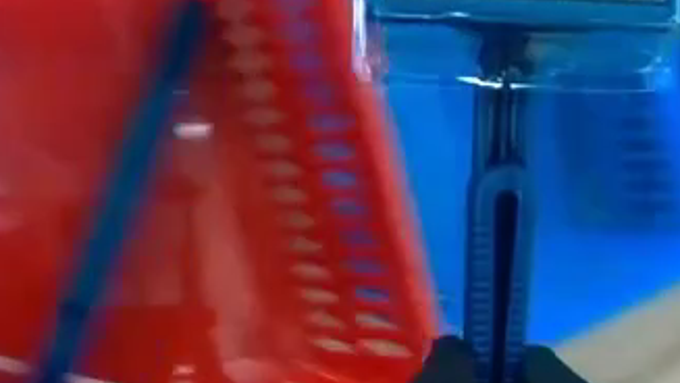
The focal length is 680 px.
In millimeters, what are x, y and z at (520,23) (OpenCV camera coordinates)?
(26, -24, 96)

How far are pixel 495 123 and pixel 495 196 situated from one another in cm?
1.1

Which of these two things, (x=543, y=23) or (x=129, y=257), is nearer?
(x=543, y=23)

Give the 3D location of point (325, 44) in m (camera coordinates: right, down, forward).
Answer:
(-0.003, -0.032, 0.153)

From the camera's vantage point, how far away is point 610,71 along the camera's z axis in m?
0.101

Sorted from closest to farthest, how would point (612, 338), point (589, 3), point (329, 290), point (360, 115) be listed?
point (589, 3)
point (360, 115)
point (329, 290)
point (612, 338)

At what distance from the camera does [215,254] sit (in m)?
0.184

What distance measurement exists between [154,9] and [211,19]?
14 millimetres

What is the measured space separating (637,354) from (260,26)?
7.76 inches

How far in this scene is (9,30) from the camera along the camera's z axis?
172 mm

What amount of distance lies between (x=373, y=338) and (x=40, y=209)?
0.085 metres

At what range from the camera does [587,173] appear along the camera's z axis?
23.0cm

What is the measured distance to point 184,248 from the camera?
0.181m

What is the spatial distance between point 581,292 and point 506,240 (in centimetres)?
10.2

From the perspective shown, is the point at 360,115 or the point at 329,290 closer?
the point at 360,115

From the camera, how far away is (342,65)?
15.0 centimetres

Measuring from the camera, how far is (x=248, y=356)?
0.184 m

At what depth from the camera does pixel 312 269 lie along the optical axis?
17.8cm

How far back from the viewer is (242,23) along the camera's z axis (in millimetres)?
179

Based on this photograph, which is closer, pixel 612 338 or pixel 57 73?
pixel 57 73

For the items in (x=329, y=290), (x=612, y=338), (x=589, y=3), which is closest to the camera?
(x=589, y=3)

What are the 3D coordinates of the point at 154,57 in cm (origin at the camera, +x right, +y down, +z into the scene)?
(-4.6, -3.4, 18.3)
